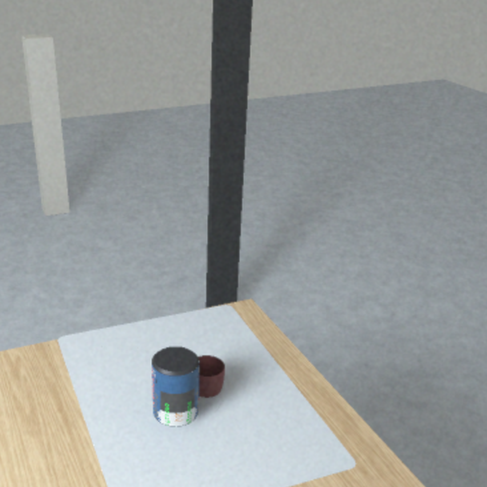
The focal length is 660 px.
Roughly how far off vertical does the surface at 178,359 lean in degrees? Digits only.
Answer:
90
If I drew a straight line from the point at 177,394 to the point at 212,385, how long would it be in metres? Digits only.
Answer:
0.101
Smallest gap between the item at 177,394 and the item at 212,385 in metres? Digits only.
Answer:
0.016
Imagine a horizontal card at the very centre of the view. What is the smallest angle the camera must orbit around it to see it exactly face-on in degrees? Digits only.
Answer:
64
